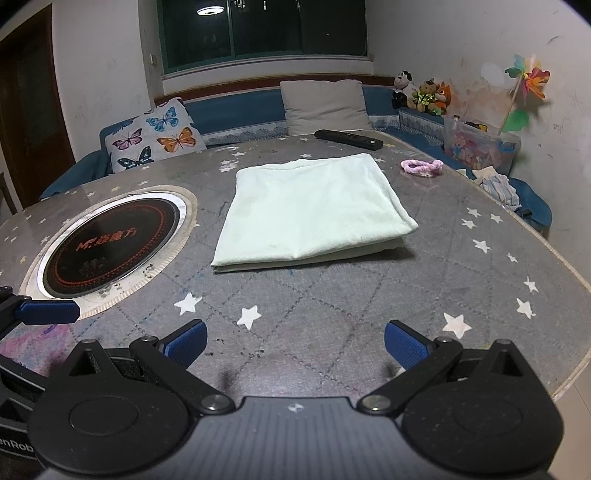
which one closer to camera, the star-patterned table at (369, 295) or the pale green garment at (314, 210)?
The star-patterned table

distance from camera to the round cooktop at (110, 247)?
30.9 cm

hey which is further back, the point at (340, 271) or the point at (246, 217)
The point at (246, 217)

does the point at (438, 241) sit closer to the lens than the point at (168, 230) does
Write 1 for yes and 0 for no.
1

What is the depth value of the point at (320, 43)?
215.5 cm

